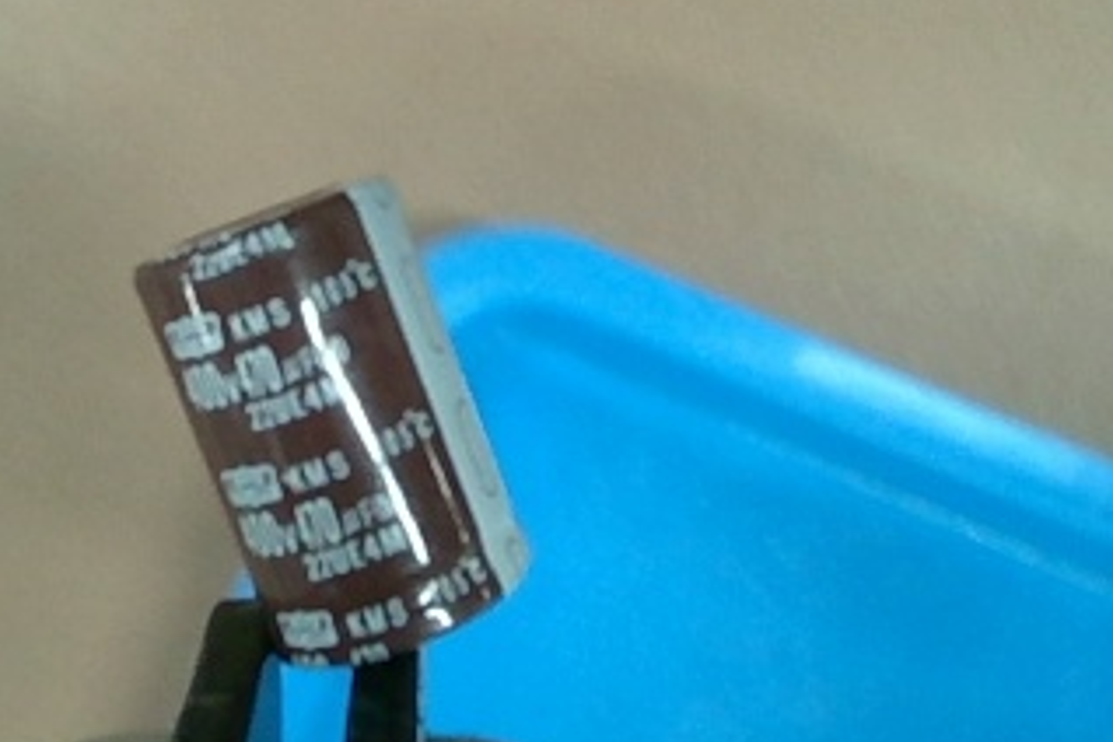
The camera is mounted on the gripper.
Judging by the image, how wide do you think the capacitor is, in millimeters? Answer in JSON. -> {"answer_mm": 27}
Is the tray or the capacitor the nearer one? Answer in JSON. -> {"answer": "capacitor"}
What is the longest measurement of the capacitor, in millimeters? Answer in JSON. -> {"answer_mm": 44}
